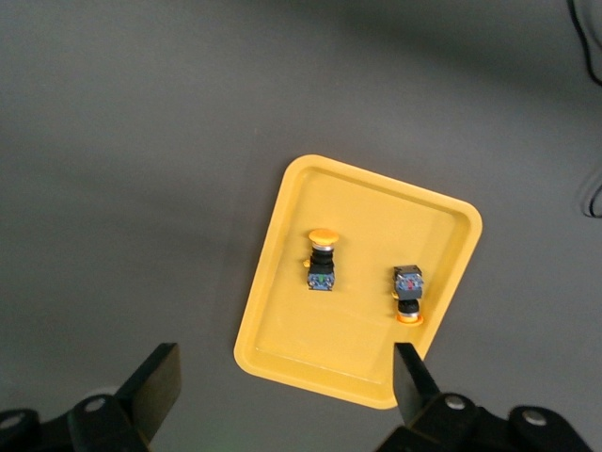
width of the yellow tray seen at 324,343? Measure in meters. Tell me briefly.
0.263 m, roughly.
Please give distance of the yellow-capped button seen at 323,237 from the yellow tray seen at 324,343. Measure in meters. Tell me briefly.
~0.179 m
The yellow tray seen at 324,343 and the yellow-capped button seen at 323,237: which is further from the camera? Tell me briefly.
Probably the yellow tray.
